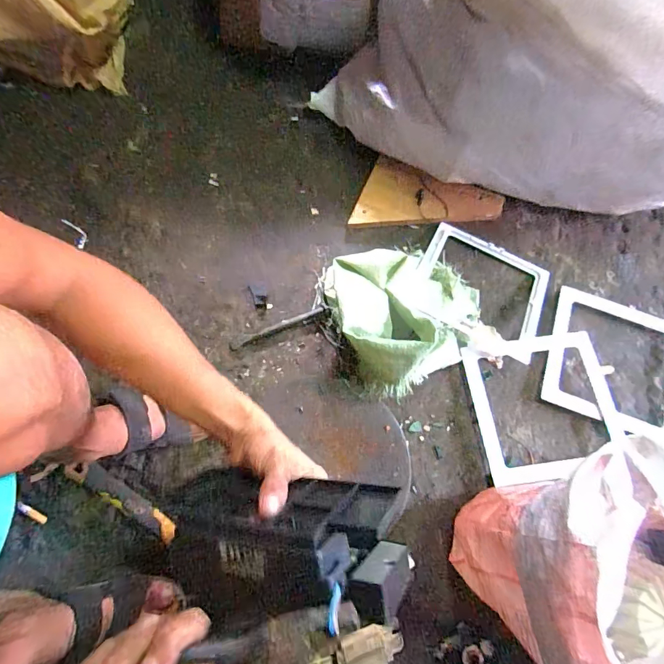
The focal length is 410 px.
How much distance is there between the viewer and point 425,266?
0.707 metres

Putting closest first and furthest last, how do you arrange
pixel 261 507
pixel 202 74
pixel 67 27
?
pixel 261 507, pixel 67 27, pixel 202 74

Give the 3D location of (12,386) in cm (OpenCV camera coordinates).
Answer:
(-15.5, 2.6, 20.0)

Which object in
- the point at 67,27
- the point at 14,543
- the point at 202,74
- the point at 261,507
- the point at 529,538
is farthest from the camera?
the point at 202,74

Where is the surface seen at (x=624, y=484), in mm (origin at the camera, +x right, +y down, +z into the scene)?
(273, 142, 386)

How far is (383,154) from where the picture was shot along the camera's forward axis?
79.9 centimetres

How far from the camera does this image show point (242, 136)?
0.831 meters

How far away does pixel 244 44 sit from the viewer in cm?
92.1

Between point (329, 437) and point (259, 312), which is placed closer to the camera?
point (329, 437)

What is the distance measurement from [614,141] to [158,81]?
2.834ft

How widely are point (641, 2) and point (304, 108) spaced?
0.541 metres

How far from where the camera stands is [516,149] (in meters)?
0.702

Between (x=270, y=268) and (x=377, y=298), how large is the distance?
0.223 meters

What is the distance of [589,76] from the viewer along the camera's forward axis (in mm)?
558

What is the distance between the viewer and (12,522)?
57.3 centimetres

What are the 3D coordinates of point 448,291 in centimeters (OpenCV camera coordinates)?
(19.4, -6.8, 69.2)

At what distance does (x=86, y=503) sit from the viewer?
59.0 centimetres

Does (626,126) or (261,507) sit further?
(626,126)

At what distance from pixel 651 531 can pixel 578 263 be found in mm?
448

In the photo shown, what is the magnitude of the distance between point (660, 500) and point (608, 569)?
12.0 cm

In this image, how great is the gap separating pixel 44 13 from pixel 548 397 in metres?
1.022

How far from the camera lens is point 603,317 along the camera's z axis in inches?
28.88

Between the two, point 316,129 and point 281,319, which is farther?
point 316,129
